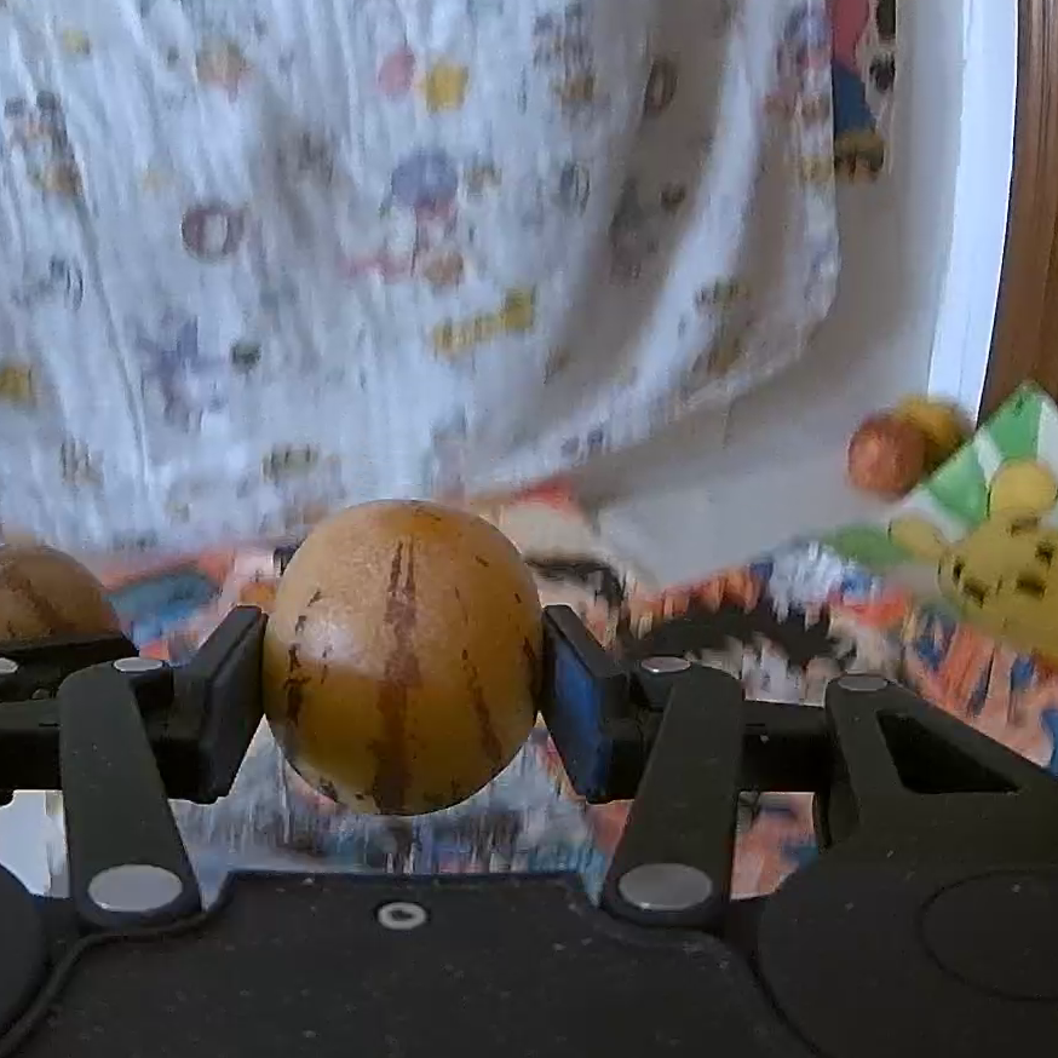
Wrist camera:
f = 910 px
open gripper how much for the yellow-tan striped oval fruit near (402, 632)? 3.9 cm
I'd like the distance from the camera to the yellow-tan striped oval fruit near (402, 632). 11.8 cm
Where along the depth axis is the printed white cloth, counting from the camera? 45.5 cm
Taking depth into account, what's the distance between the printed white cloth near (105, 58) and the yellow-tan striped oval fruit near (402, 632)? 43.5 cm
